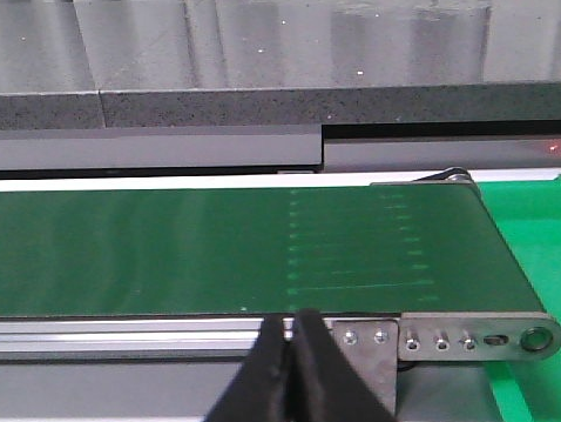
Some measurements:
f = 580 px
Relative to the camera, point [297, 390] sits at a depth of 3.5 in.
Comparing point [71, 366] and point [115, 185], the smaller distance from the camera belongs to point [71, 366].
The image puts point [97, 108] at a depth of 22.8 in.
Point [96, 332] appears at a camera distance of 11.9 in.
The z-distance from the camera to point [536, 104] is 22.0 in.
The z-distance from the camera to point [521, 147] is 23.6 in.
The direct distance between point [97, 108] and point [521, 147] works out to 17.1 in.
